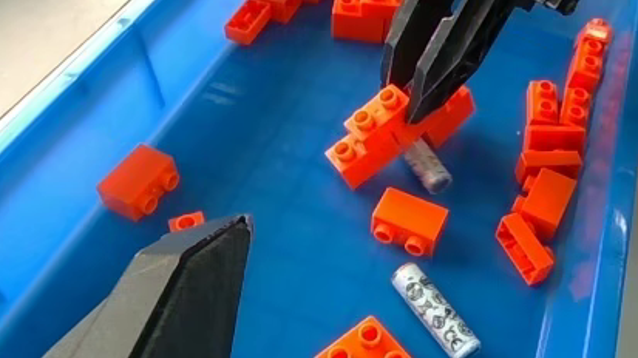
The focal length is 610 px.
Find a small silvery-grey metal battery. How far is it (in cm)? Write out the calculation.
Pixel: (410, 281)
Edge pixels: (400, 269), (469, 355)
Span in pixels = √((469 − 400)² + (355 − 269)²) = 110 px
True span ≈ 4.5 cm
Distance = focal length × true span ÷ span in pixels = 610 × 4.5 ÷ 110 = 25.0 cm
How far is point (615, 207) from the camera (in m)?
0.227
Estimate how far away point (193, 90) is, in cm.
31.4
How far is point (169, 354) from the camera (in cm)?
6.8
